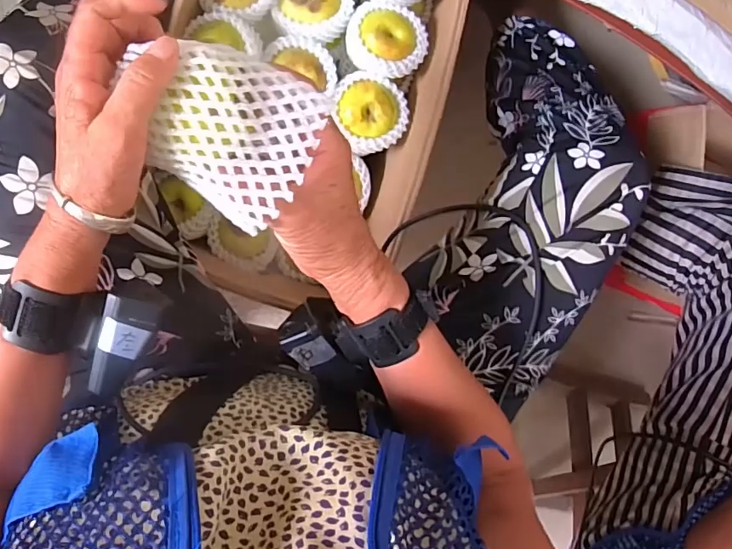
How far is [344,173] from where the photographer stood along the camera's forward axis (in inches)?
11.53

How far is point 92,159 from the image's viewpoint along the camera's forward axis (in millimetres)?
212

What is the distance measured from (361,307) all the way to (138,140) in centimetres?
16.1

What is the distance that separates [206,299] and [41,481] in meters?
0.223

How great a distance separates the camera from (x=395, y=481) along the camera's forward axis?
245 millimetres

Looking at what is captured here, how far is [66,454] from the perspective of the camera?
233 mm

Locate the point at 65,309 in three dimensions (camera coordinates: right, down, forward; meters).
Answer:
(-0.156, 0.021, 0.242)

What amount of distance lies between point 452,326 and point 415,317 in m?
0.110

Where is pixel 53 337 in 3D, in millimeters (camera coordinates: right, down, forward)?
(-161, 37, 238)

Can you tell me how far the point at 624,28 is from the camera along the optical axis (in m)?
0.358

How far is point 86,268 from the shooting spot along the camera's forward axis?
0.808 ft

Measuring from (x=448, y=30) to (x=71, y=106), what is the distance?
15.25 inches

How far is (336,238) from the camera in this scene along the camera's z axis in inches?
11.34

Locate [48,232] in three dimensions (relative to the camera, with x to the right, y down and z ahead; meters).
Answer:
(-0.157, -0.019, 0.226)

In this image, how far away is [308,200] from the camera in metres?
0.272

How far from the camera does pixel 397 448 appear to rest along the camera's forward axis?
272 mm
